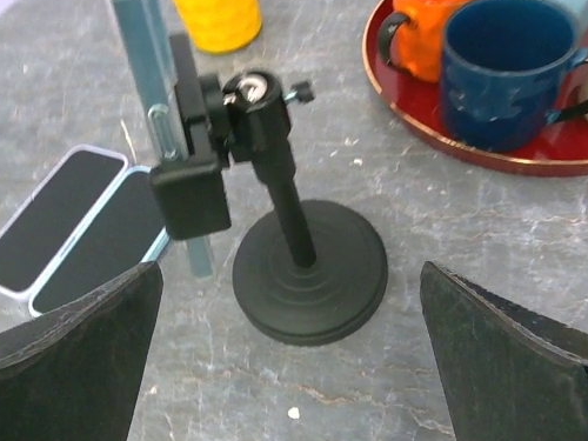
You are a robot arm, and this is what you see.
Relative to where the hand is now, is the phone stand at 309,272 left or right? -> right
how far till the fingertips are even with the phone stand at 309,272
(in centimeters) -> ~9.3 cm
